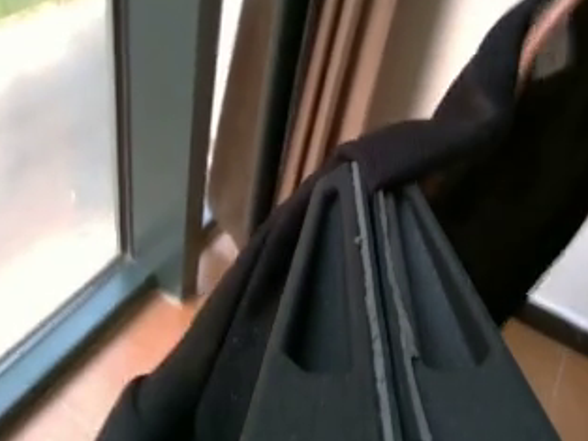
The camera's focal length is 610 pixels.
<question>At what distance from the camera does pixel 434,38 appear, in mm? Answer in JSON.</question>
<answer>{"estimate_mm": 1282}</answer>
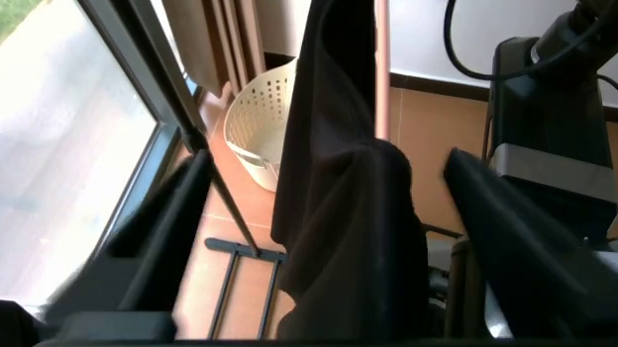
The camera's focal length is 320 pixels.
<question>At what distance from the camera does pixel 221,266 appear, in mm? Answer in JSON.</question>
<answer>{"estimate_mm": 1180}</answer>
